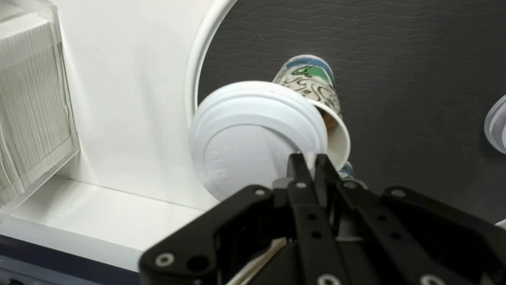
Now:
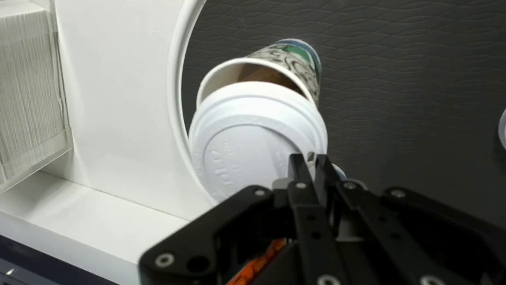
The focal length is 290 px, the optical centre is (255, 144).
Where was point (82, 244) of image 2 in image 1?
[103, 242]
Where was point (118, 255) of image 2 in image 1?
[139, 248]
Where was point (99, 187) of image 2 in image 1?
[108, 185]
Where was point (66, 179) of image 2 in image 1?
[73, 179]
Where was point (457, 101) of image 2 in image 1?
[450, 103]
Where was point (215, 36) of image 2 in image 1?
[233, 49]
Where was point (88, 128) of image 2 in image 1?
[97, 132]
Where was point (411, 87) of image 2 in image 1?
[412, 92]
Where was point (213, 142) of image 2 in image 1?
moved
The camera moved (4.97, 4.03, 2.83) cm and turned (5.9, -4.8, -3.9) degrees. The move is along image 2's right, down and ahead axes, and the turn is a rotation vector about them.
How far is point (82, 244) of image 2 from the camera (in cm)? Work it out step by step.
Match in image 1: (103, 242)
Lens distortion: small
With the camera's turn undone = (103, 242) rotated by (-5.9, 4.8, 3.9) degrees = (120, 262)
Shift in x = 120 - 82 = 38 px
Pixels from centre = 120 - 255 = -135 px
Depth = (focal length · move right - pixels from centre · move ahead) / shift = (290 · 4.97 - (-135) · 2.83) / 38 = (1441.3 - (-382.05)) / 38 = 1823.35 / 38 = 48.0 cm
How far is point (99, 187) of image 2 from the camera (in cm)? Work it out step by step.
Match in image 1: (108, 185)
Lens distortion: small
With the camera's turn undone = (108, 185) rotated by (-5.9, 4.8, 3.9) degrees = (132, 205)
Shift in x = 132 - 99 = 33 px
Pixels from centre = 132 - 255 = -123 px
Depth = (focal length · move right - pixels from centre · move ahead) / shift = (290 · 4.97 - (-123) · 2.83) / 33 = (1441.3 - (-348.09)) / 33 = 1789.39 / 33 = 54.2 cm
